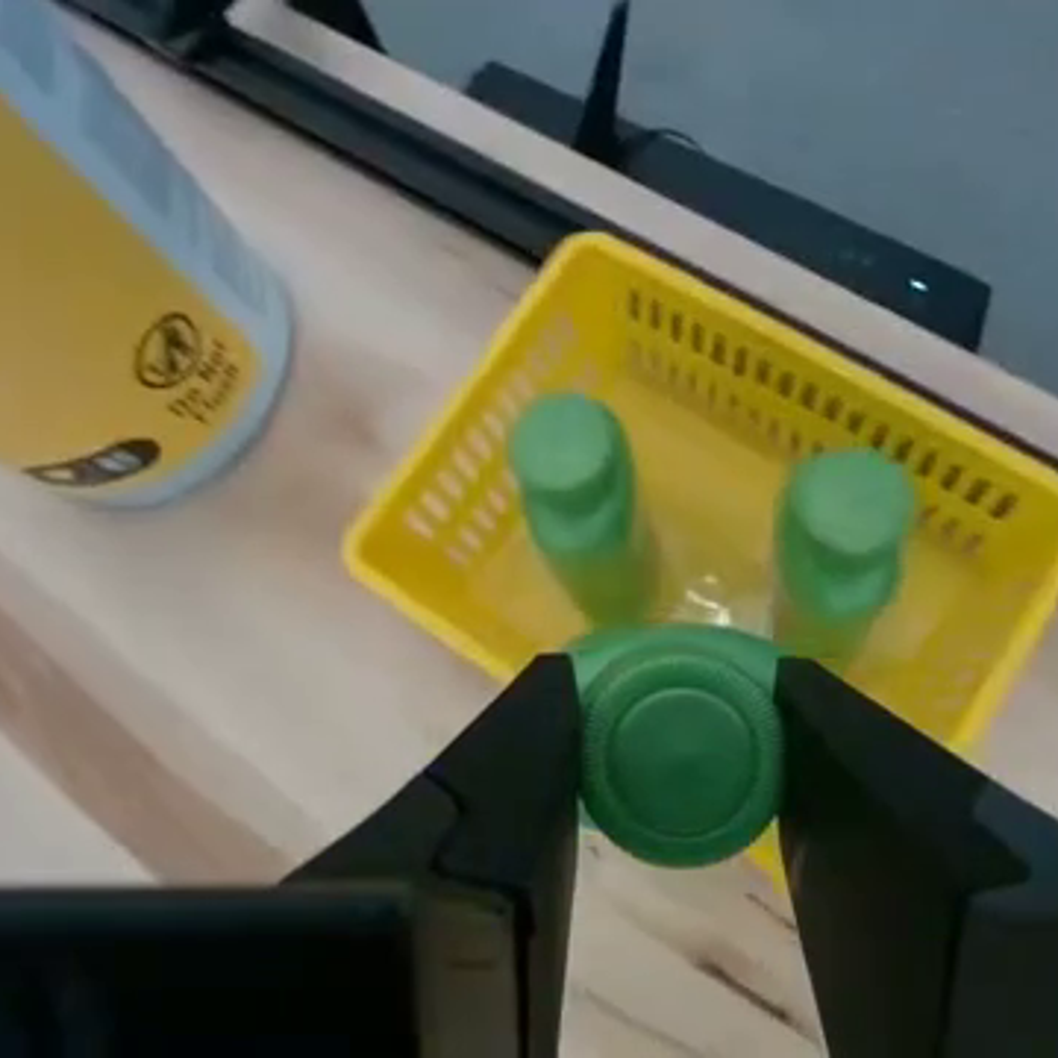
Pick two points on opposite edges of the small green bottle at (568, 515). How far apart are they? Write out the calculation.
Actual size ≈ 2.4 cm
Endpoints: (531, 526), (635, 496)
Size in pixels = √((635 − 531)² + (526 − 496)²) = 108 px
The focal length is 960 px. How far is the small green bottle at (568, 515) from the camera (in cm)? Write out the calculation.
Distance = focal length × actual size / size in pixels = 960 × 2.4 / 108 = 21.3 cm
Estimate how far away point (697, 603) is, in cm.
28.1
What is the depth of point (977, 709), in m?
0.207
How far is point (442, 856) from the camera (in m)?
0.062
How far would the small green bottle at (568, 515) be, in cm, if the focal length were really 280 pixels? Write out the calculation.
Distance = focal length × actual size / size in pixels = 280 × 2.4 / 108 = 6.2 cm
